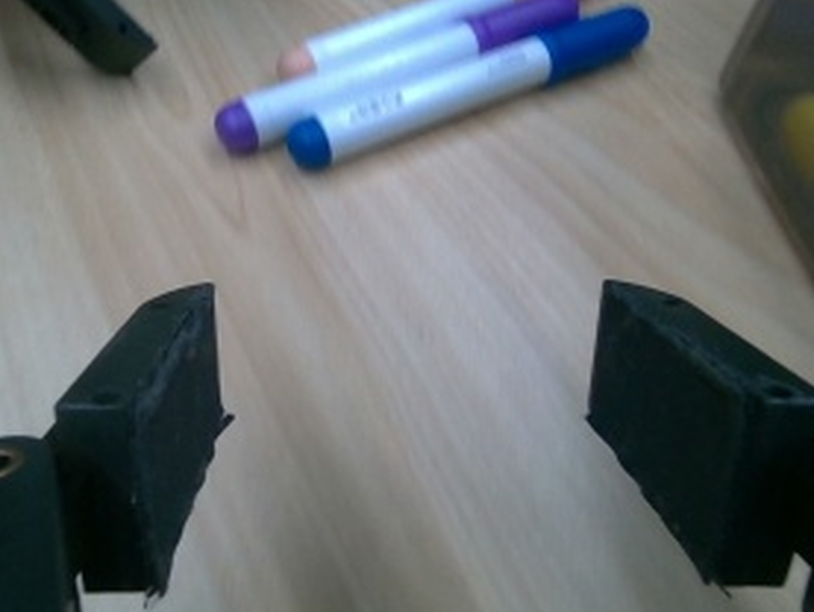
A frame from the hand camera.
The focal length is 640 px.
Query: How wide should I open the fingers to get around the blue cap at (600, 36)? Reply in plain English.
Result: The real width of the blue cap at (600, 36) is roughly 1.6 cm.
